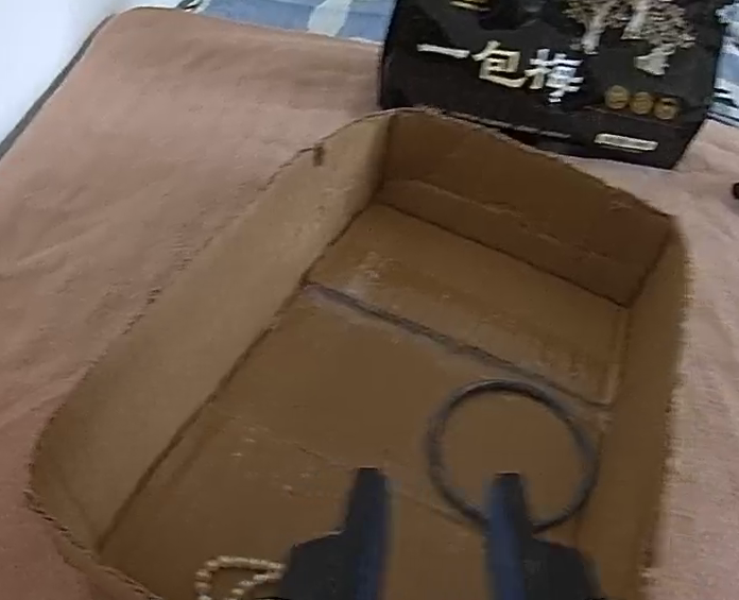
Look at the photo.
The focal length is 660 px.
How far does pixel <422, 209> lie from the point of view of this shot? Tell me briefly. 0.355 meters or so.
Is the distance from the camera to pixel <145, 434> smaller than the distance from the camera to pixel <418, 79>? yes
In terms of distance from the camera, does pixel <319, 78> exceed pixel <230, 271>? yes
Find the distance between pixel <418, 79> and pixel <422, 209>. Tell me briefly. The distance is about 0.111 meters.
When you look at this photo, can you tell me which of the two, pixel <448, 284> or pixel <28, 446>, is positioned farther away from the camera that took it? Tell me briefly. Pixel <448, 284> is further away.
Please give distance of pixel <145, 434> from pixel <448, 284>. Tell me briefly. It's about 0.166 meters.
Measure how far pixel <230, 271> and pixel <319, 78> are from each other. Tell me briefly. I get 0.260 meters.
